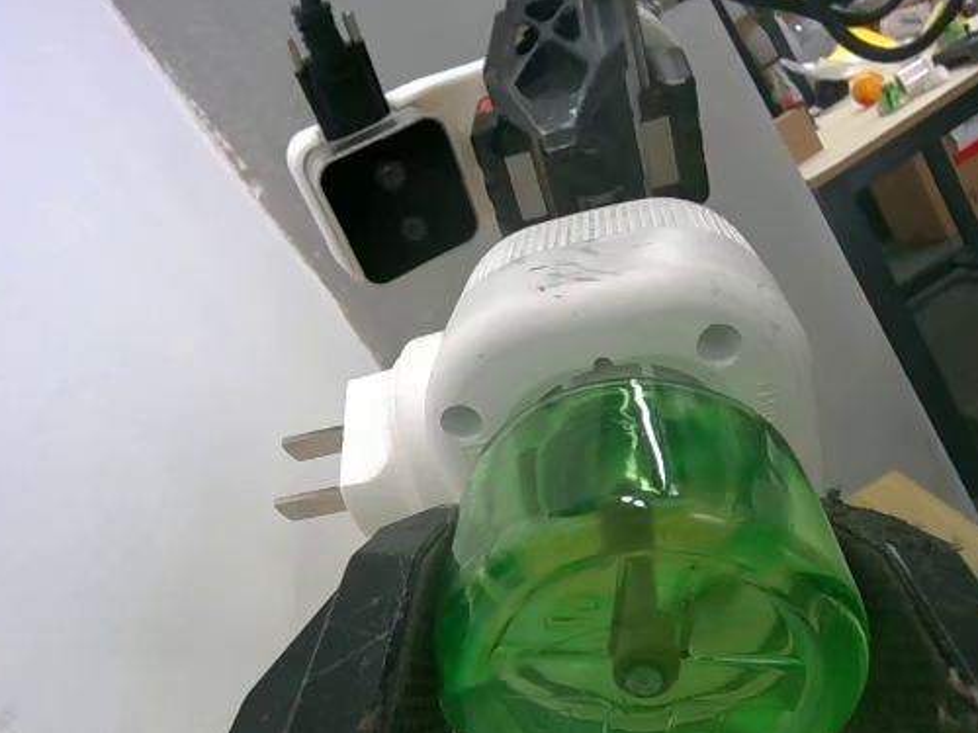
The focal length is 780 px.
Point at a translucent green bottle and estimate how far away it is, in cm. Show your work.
Position in the image: (654, 647)
Edge pixels: (446, 595), (857, 595)
Span in the image = 857 - 446 = 411 px
Real span ≈ 3.9 cm
Depth = focal length * real span / span in the image = 780 * 3.9 / 411 = 7.4 cm
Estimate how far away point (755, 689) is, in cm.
7.6
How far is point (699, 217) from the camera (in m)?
0.12
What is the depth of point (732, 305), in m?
0.09
